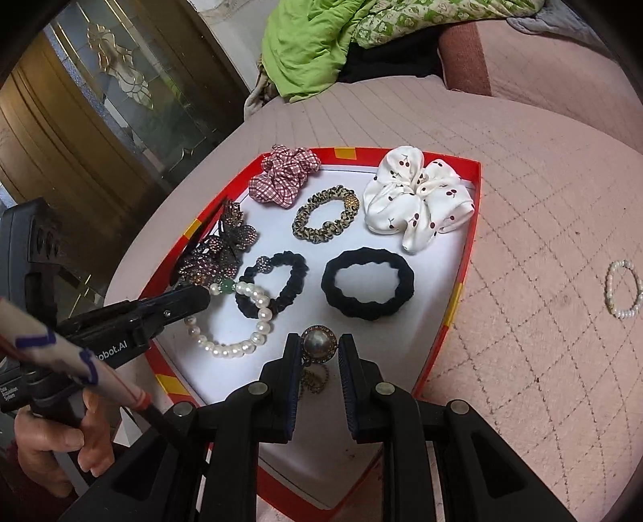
Does the spot at pixel (139, 146) appear closer to the camera than the spot at pixel (511, 221) in this picture? no
How far from the camera would you say the spot at pixel (512, 277) is? Give it in cm. 12.9 centimeters
Note to self: check how much farther the spot at pixel (132, 299) is from the camera than the spot at pixel (207, 327). Give it in cm. 10.6 centimeters
What depth does the camera see the spot at pixel (223, 92) at? Give it in cm. 79.5 centimeters
Estimate the distance from the camera to the spot at pixel (212, 351). Give it in cm. 17.2 centimeters
How far off is the spot at pixel (512, 277) from the spot at pixel (223, 92)? Give it in cm. 117.7 centimeters
Straight-line distance, the spot at pixel (139, 146) to the spot at pixel (207, 327)? Give it in cm. 88.4 centimeters
Now find how far the spot at pixel (212, 351) is from the spot at pixel (511, 221). Give it in cm. 25.9 centimeters
